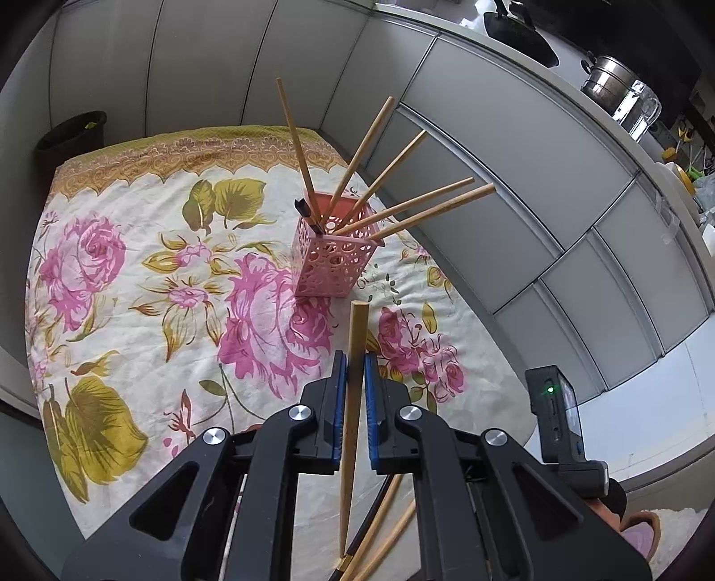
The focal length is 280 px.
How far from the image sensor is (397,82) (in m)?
0.767

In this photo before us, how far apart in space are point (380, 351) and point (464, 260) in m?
0.630

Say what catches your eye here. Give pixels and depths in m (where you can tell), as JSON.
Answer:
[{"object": "pink perforated holder", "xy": [332, 250], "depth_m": 0.265}, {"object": "dark bin", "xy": [71, 134]}, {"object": "steel pot", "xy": [607, 84]}, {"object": "wooden chopstick", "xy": [353, 402], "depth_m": 0.122}]

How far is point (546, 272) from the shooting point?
0.627 metres

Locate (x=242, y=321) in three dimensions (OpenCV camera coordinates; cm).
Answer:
(-12.1, 3.0, 27.1)

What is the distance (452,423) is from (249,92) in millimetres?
1184

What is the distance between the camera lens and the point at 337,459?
0.214 ft

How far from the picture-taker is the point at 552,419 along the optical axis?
0.144 meters

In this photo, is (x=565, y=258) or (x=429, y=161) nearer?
(x=565, y=258)

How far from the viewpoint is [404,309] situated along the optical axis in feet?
1.197

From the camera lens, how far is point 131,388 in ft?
0.588

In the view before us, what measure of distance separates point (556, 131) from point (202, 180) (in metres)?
0.792

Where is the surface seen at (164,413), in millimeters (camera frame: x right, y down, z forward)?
(-173, 108, 184)

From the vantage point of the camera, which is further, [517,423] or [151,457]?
[517,423]

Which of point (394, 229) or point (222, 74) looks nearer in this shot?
point (394, 229)

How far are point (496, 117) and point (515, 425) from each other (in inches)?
29.48

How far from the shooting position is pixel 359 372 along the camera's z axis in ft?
0.384

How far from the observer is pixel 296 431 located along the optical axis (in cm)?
7.1
